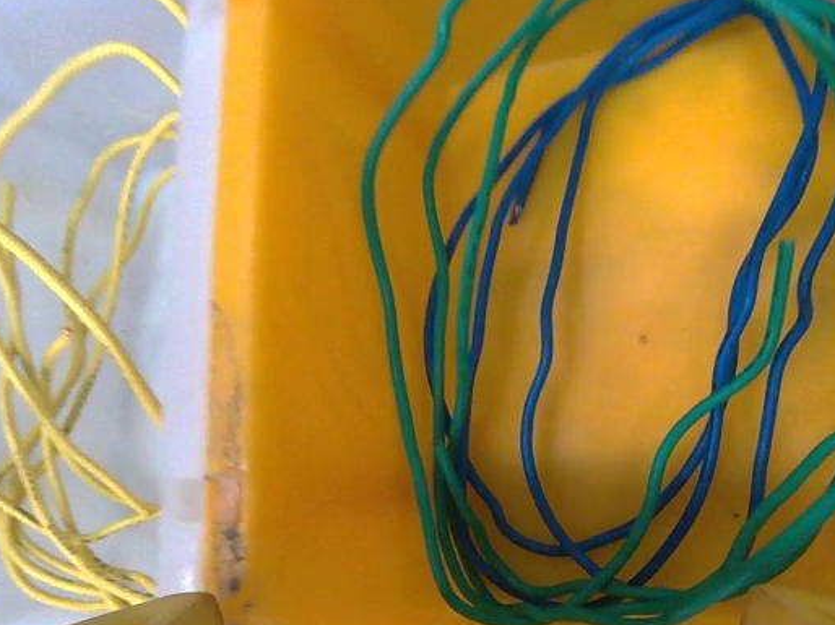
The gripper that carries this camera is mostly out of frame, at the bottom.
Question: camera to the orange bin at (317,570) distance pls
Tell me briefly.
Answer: Maybe 12.4 cm.

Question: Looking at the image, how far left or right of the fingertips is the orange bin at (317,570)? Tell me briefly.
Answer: Should be 3.2 cm left.

